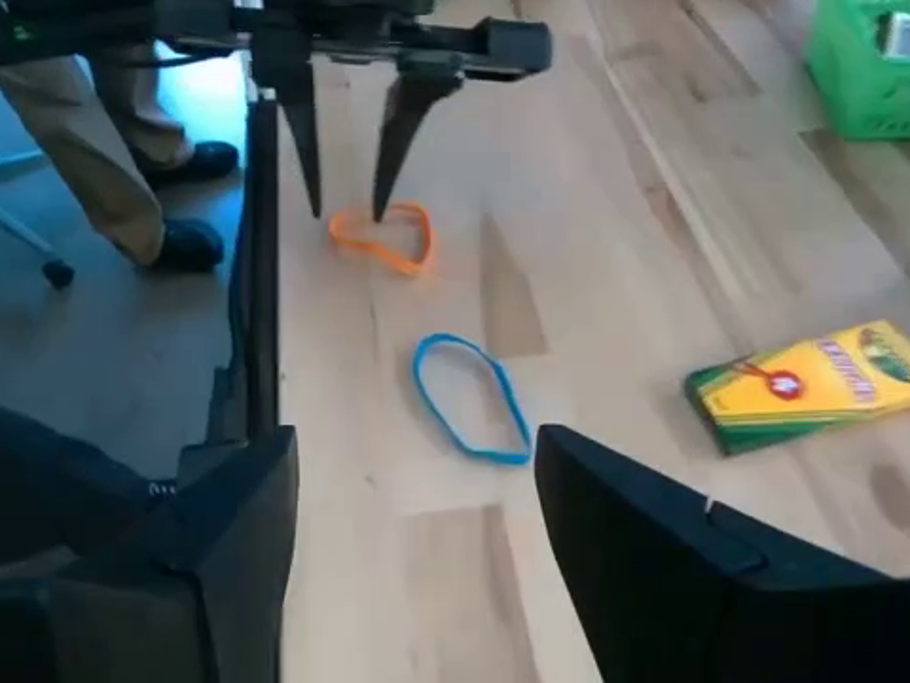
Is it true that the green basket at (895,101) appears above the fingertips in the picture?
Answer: yes
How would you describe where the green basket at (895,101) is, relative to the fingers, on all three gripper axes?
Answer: right 0.279 meters / up 0.061 meters / forward 0.266 meters
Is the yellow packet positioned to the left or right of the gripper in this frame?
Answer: right
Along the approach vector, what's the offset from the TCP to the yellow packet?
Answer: about 0.144 meters
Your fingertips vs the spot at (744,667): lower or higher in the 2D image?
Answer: higher
